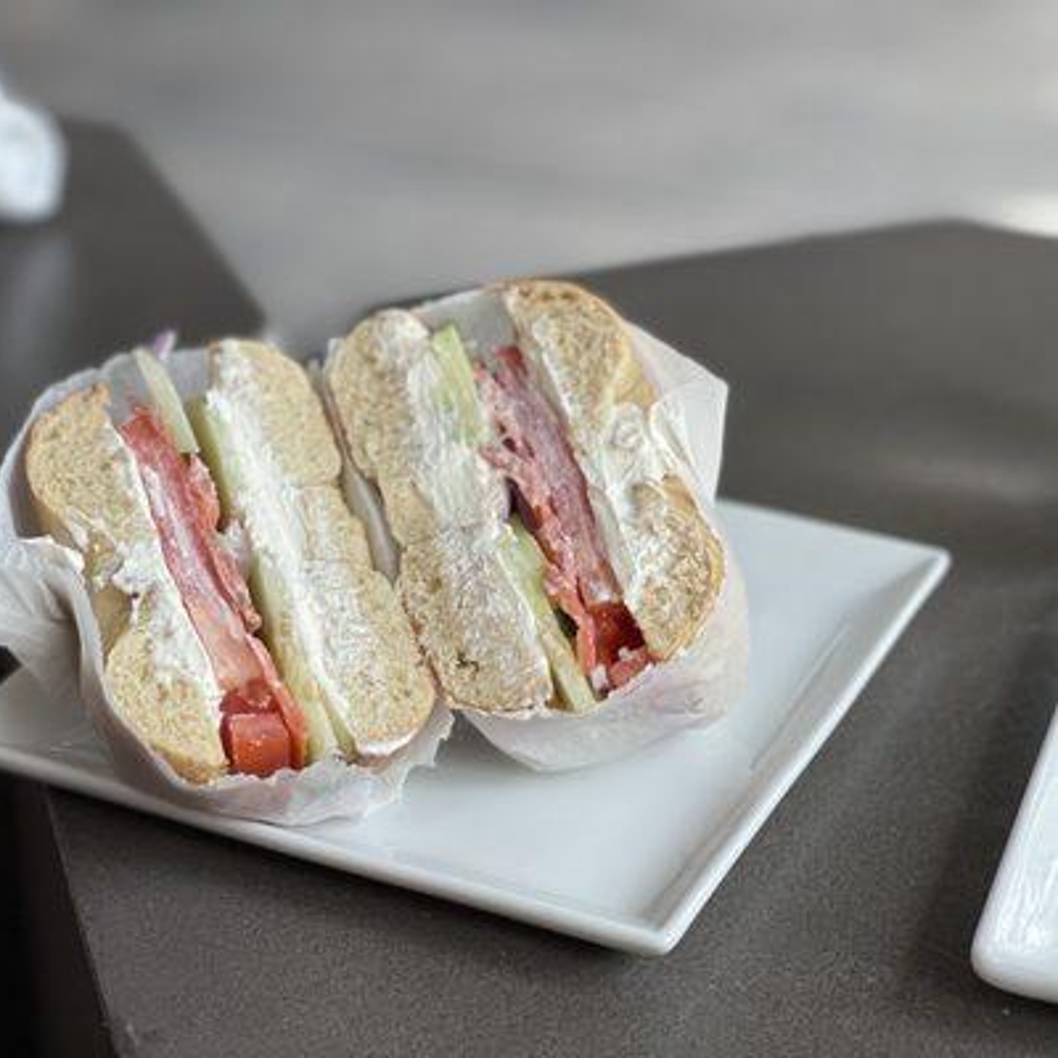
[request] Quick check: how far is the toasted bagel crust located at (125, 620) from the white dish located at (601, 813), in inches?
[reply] About 5.0 inches.
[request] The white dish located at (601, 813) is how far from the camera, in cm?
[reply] The white dish located at (601, 813) sits about 77.1 centimeters away.
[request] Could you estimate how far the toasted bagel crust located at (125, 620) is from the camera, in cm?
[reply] It's 78.2 centimeters away.
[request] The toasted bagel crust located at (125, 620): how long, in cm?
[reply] About 10.0 centimeters.
